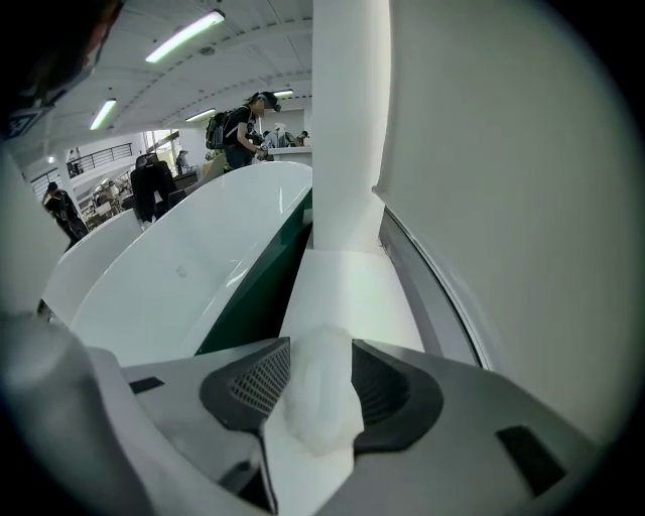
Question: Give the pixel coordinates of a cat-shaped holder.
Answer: I can't tell, because I don't see any cat-shaped holder.

Question: How far into the scene is the spot at pixel (x=357, y=134), counting from the camera? Tell me briefly.
Answer: Roughly 281 millimeters from the viewpoint.

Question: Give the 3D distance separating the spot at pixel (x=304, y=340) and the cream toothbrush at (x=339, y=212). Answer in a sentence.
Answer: I'd need a view that shows the cream toothbrush, and this one doesn't.

Question: Depth reading at the white pillar at (x=347, y=121)? Tell me briefly.
Answer: Its depth is about 267 millimeters.

Question: The spot at pixel (x=388, y=170) — depth? Tell me briefly.
Answer: The depth is 279 millimeters.

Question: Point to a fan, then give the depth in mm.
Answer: This image doesn't seem to have a fan in it.

